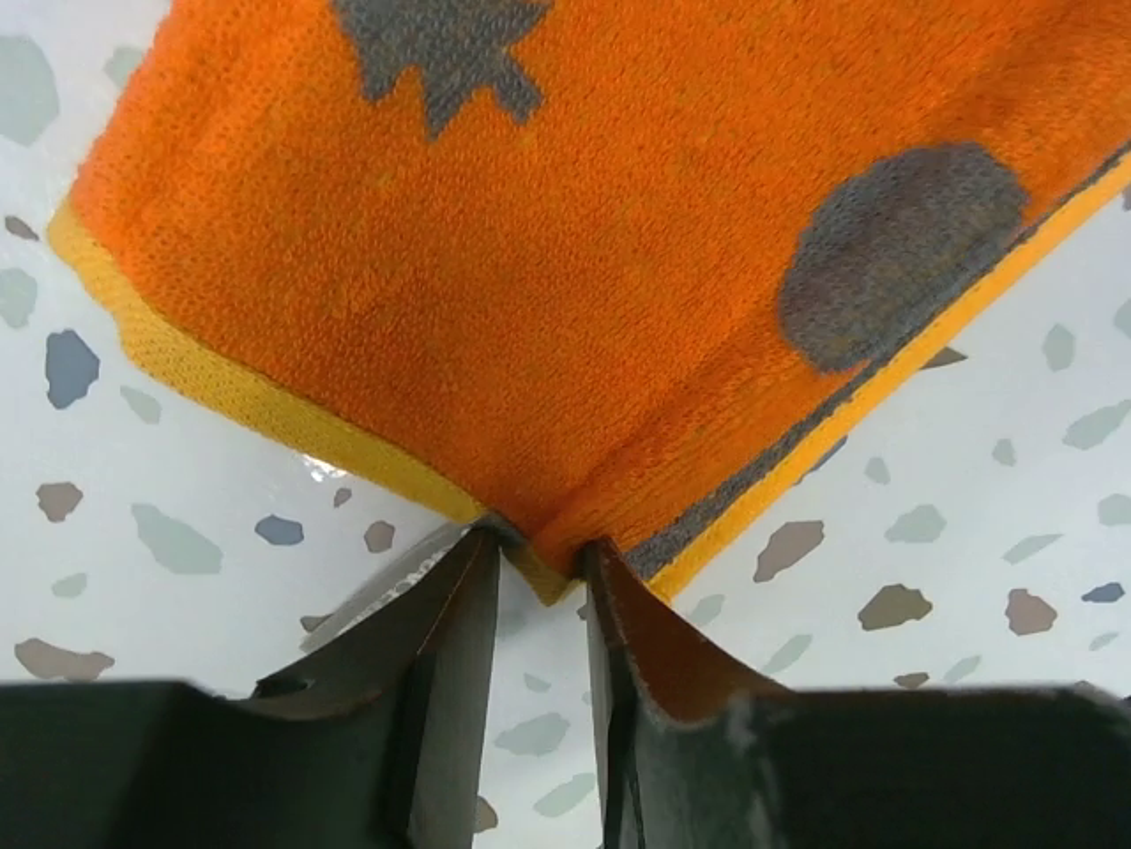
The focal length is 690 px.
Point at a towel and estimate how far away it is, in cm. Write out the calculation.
Location: (568, 269)
Edges: (101, 300), (990, 300)
Size in the image = 990 - 101 = 889 px
Physical size ≈ 16.7 cm
Depth = focal length × physical size / size in the image = 690 × 16.7 / 889 = 13.0 cm
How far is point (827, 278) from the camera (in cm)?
13.5
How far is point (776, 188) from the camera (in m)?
0.128
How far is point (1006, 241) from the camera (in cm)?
13.3
